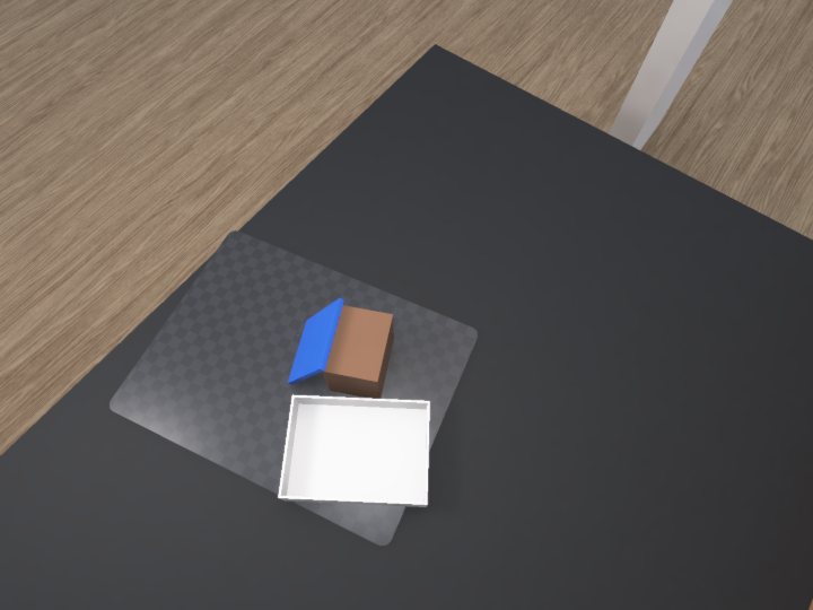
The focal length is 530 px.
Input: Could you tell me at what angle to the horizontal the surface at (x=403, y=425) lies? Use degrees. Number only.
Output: 0
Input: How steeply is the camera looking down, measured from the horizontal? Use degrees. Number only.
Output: 65
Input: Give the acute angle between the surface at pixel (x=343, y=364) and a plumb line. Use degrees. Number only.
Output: 90
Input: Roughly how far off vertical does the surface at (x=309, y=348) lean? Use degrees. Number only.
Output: 31
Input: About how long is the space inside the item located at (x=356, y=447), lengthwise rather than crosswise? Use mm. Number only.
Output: 181
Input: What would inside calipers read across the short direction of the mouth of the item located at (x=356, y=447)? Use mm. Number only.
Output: 126
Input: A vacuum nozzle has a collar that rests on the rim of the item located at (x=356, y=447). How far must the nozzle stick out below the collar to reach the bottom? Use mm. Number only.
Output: 36
